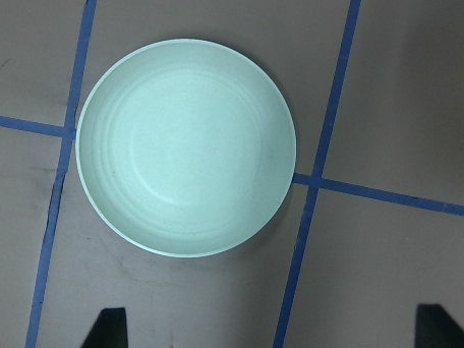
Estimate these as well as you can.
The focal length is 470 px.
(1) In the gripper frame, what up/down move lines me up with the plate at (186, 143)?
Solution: up: 3.0 centimetres
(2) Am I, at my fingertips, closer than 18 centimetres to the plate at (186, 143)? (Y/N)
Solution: N
